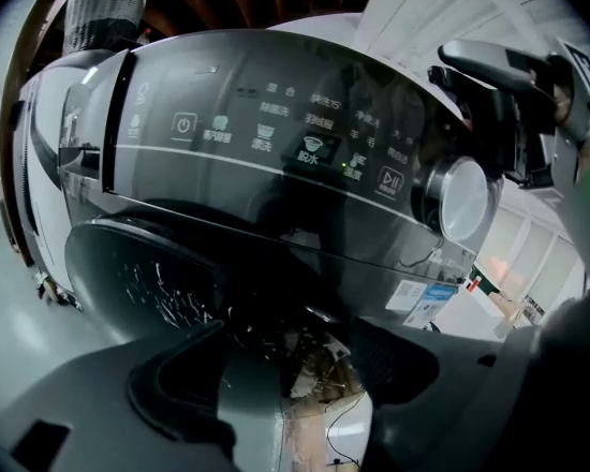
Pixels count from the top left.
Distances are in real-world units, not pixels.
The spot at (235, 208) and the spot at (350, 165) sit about 8 centimetres from each other.
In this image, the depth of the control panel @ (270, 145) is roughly 9 centimetres.
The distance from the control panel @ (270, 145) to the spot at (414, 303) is 19 centimetres.
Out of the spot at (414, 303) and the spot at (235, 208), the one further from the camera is the spot at (414, 303).
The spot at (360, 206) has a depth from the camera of 10 centimetres.
